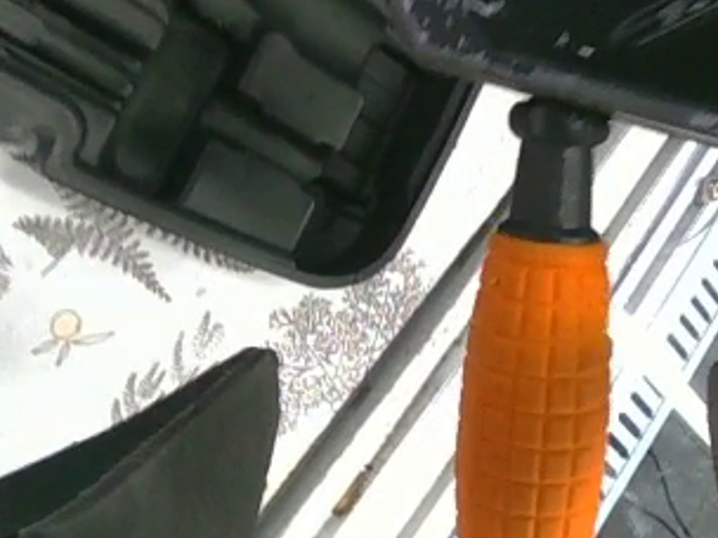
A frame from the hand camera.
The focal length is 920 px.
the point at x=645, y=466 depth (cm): 40.2
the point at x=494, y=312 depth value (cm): 15.1
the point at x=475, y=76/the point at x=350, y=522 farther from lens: point at x=350, y=522
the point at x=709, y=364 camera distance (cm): 42.1
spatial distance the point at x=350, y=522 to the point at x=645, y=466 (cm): 14.7
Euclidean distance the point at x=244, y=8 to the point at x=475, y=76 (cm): 16.0
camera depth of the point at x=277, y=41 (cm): 28.2
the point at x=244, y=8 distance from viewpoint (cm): 28.5
